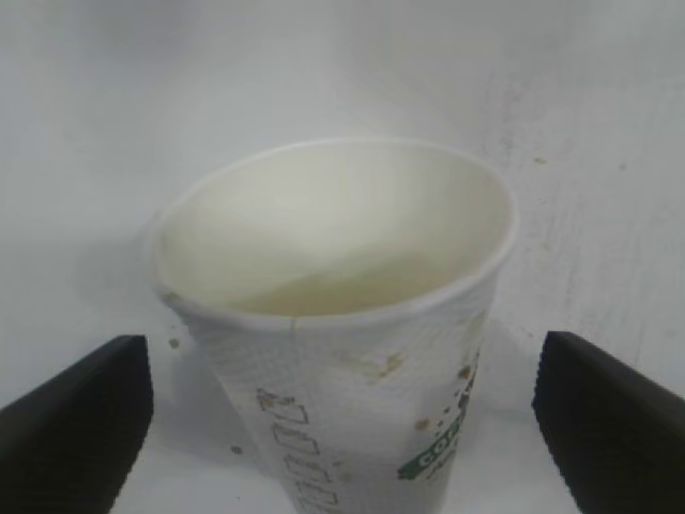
Depth check: which is nearer the camera, the point at 603,244 or the cup at 343,321?
the cup at 343,321
distance from camera to the point at 121,71?
0.165 m
What's the range from the camera to the point at 49,67?
0.167 m
When you look at this photo, can you tell me which of the two, the point at 554,88 or the point at 321,297, is positioned farther away from the camera that took it?
the point at 321,297
